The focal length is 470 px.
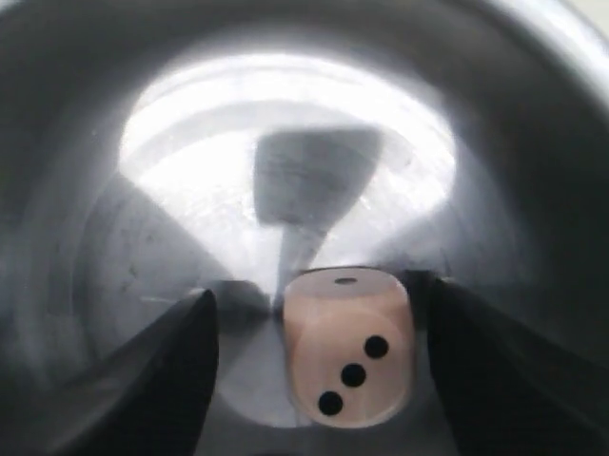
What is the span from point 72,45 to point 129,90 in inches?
0.84

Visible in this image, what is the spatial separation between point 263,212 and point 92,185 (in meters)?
0.046

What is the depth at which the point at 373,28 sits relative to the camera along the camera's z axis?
10.5cm

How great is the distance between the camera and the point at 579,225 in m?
0.107

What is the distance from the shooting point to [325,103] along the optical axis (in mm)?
123

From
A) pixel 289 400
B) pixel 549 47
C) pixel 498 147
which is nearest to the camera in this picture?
pixel 549 47

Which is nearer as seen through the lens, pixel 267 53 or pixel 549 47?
pixel 549 47

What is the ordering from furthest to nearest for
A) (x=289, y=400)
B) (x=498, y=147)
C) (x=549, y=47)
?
1. (x=289, y=400)
2. (x=498, y=147)
3. (x=549, y=47)

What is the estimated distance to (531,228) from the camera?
0.382ft

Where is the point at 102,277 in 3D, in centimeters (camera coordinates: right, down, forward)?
(-5.6, 1.9, 13.1)

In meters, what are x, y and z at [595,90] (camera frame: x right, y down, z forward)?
(0.054, -0.022, 0.087)

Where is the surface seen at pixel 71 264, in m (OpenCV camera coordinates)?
(-0.064, 0.015, 0.130)

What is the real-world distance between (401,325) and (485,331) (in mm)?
19

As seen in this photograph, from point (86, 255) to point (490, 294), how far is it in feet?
0.361

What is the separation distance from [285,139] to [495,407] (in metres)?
0.078

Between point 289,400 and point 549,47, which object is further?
point 289,400

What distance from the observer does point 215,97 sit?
0.123 metres

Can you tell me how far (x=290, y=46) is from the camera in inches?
4.58

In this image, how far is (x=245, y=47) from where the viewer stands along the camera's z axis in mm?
117

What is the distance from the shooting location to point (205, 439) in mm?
136

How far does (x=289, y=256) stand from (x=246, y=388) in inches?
1.58

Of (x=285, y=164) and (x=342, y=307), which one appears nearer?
(x=342, y=307)

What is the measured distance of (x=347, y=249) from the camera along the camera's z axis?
12.9 centimetres
